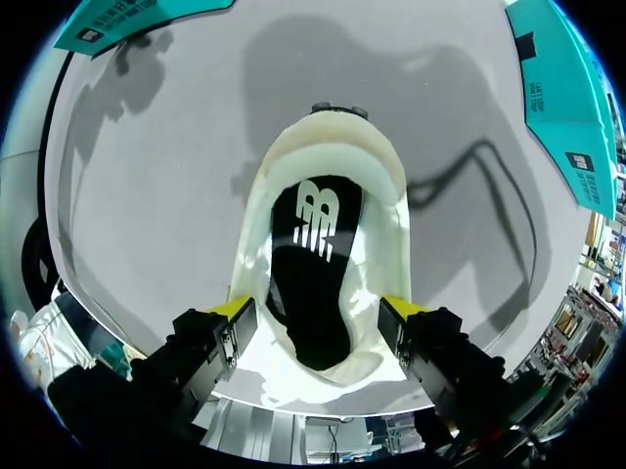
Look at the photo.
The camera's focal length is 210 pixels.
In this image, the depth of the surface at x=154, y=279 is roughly 20.6 centimeters.
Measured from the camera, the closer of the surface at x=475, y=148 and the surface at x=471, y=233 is the surface at x=475, y=148.
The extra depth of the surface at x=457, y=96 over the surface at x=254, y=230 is 4.4 centimeters.
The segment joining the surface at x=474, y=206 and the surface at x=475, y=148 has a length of 6.4 centimeters.
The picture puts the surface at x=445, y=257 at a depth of 19.5 centimeters.
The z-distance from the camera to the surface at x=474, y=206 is 17.9 centimeters.
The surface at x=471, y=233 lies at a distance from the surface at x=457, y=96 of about 15.1 centimeters.
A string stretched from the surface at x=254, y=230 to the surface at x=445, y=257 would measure 19.8 centimeters.
